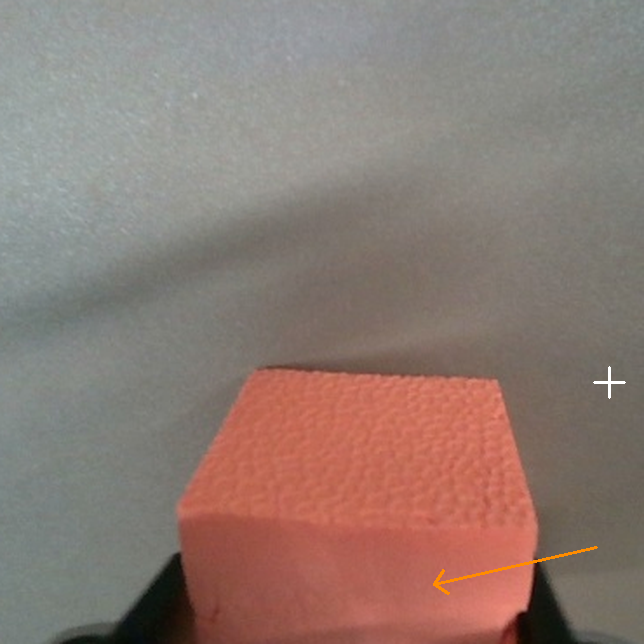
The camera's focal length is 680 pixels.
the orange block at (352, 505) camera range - 110 millimetres.
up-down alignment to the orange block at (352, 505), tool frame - Up by 42 millimetres.
